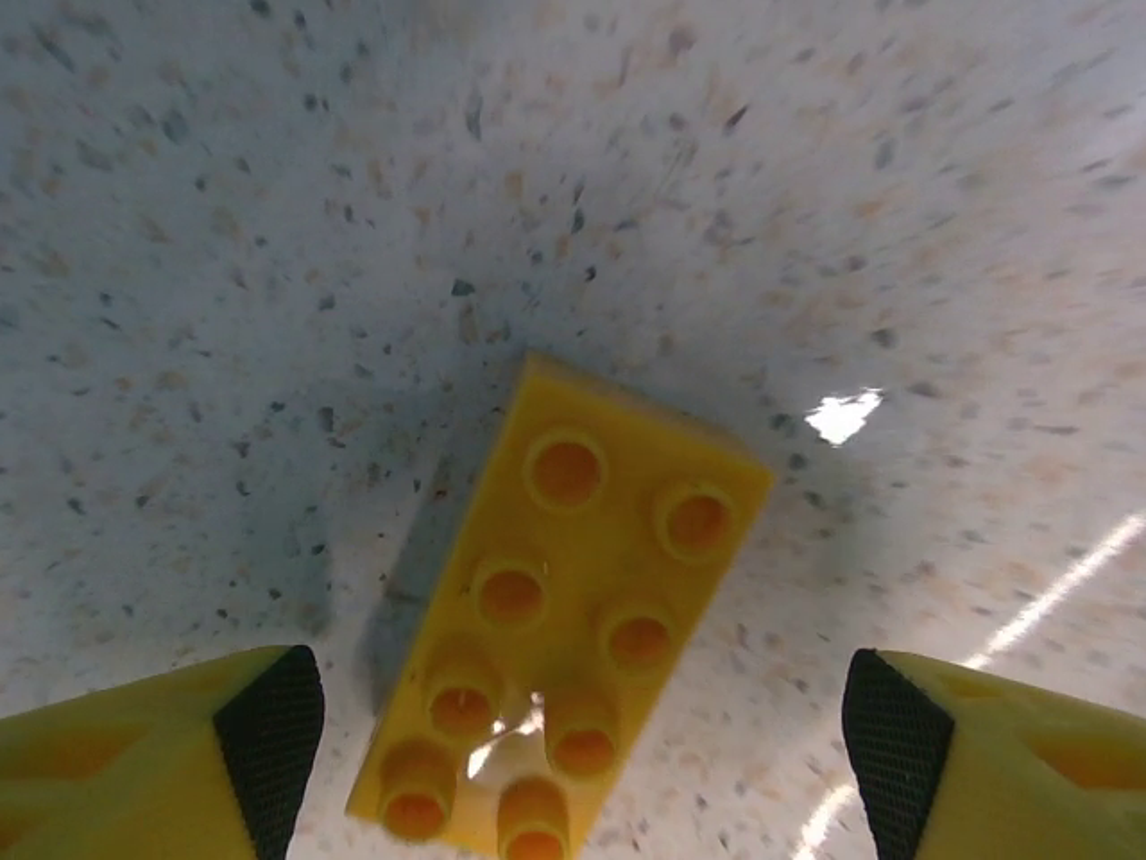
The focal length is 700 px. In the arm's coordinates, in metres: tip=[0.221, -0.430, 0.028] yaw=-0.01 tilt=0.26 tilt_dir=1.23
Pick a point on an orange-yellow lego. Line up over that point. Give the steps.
Orange-yellow lego: pixel (615, 509)
Going straight down, the gripper lands at: (582, 685)
Offset right in the picture ≈ 0.004 m
Offset up in the picture ≈ 0.027 m
Picture right, in the arm's axes = (cos(yaw), sin(yaw)) = (cos(-0.01), sin(-0.01)) = (1.000, -0.010)
Picture up, in the arm's axes = (-sin(yaw), cos(yaw)) = (0.010, 1.000)
Move = offset right × picture right + offset up × picture up = 0.004 × (1.000, -0.010) + 0.027 × (0.010, 1.000) = (0.004, 0.027) m
New position = tip + move = (0.221, -0.430) + (0.004, 0.027) = (0.225, -0.403) m
Distance to move = √(0.004² + 0.027²) = 0.027 m
Lined up to begin with (within 0.02 m)? 0.027 ≥ 0.02, so no
